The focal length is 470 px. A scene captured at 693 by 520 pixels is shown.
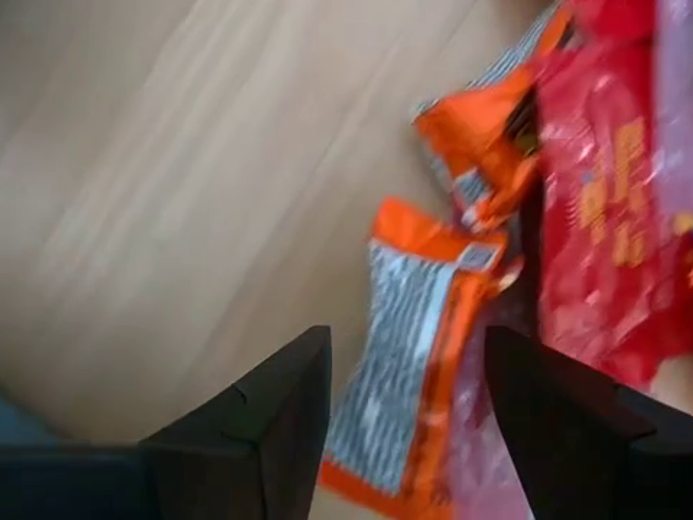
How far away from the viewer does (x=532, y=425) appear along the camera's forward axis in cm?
8.1

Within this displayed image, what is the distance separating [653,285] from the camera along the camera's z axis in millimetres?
105

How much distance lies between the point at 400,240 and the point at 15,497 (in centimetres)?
9.2

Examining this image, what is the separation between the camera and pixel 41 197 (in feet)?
0.396

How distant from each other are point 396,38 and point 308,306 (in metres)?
0.073

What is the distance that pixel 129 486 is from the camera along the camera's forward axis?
35mm

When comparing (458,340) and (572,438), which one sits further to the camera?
(458,340)

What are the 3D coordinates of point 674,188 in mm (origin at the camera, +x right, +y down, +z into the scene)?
(75, -16, 103)

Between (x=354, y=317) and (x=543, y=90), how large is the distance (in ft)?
0.234

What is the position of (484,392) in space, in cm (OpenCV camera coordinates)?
(3.7, 3.5, 12.2)

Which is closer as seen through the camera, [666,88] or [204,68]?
[666,88]

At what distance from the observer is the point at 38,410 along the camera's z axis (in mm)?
126

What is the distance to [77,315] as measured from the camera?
124 mm

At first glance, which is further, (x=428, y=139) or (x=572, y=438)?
(x=428, y=139)

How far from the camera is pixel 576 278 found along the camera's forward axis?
10.4cm

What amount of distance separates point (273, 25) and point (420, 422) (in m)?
0.103

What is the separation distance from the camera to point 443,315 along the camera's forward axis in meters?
0.106
